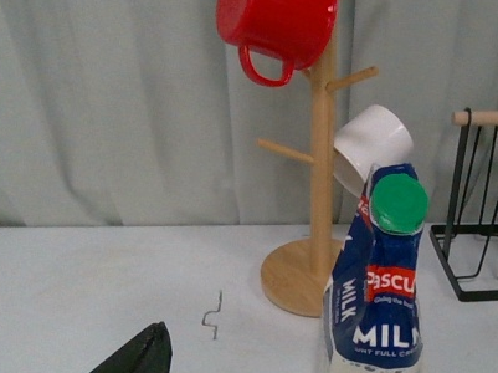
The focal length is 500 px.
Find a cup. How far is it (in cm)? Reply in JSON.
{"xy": [276, 8], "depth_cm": 34.7}
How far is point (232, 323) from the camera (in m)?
0.475
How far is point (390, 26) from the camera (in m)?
0.471
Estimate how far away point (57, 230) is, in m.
0.615
